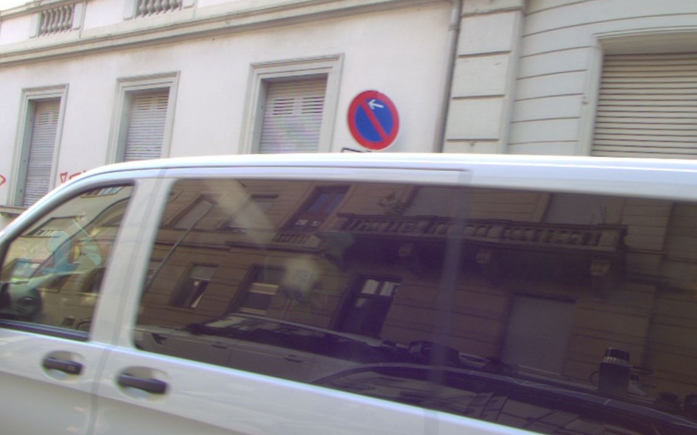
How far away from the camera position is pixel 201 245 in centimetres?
202

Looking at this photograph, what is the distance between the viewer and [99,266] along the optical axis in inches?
84.6

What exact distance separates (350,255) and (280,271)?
219 millimetres

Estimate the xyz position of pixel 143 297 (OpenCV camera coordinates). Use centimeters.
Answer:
(-67, 26, 195)

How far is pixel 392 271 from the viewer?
149 centimetres

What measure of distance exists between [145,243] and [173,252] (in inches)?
3.9

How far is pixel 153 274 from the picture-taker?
1.94 metres

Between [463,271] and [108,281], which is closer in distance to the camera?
[463,271]

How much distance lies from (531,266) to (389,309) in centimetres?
38

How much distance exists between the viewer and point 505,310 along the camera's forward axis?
126cm

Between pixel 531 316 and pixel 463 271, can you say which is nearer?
pixel 531 316

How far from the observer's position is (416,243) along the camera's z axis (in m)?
1.50

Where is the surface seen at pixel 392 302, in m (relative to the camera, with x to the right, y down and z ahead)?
(0.11, 0.20, 1.47)

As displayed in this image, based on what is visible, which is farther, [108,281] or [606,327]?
[108,281]

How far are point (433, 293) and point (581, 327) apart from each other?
34 cm

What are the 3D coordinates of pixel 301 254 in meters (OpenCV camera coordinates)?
(-0.13, 0.10, 1.69)

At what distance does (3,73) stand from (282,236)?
38.5 ft

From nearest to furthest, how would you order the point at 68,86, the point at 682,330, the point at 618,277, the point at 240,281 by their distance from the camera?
the point at 682,330 < the point at 618,277 < the point at 240,281 < the point at 68,86

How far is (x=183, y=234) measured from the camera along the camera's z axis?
1.90m

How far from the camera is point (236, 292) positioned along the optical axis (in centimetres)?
165

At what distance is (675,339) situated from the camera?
1.12m

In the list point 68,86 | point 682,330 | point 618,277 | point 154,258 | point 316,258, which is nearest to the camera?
point 682,330

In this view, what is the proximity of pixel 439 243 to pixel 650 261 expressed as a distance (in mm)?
467
